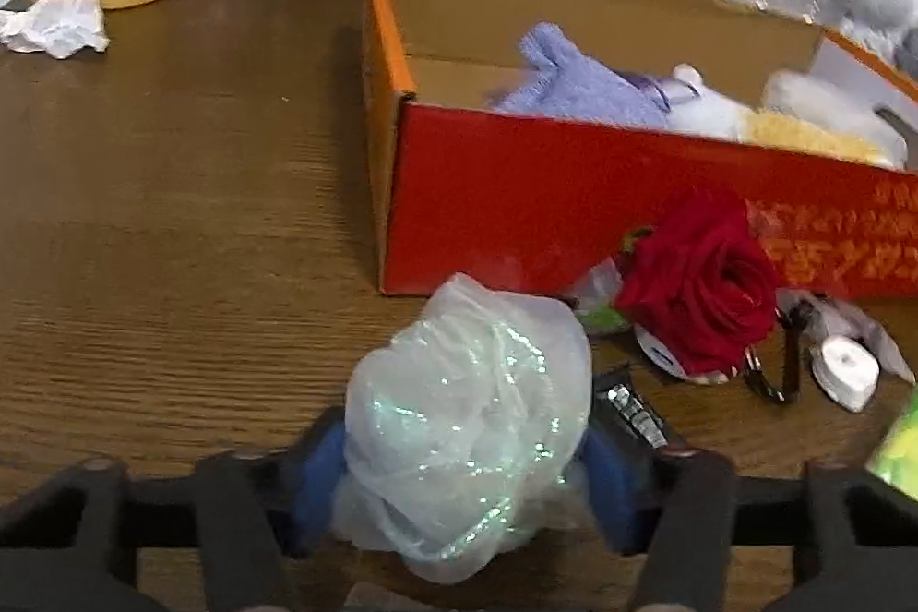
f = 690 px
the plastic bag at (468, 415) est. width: 0.043 meters
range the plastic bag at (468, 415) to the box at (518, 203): 0.100 meters
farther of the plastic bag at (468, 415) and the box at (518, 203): The box
